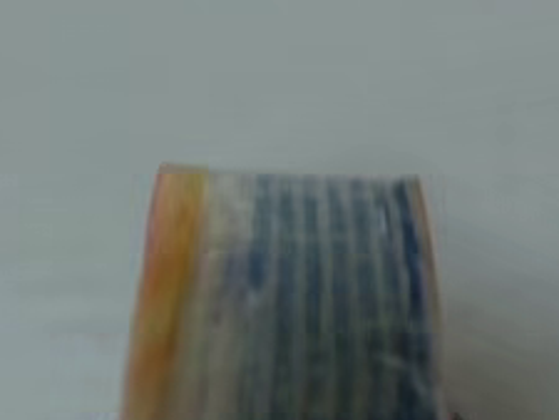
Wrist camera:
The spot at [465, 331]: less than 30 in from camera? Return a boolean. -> true
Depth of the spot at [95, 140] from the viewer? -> roughly 258 mm
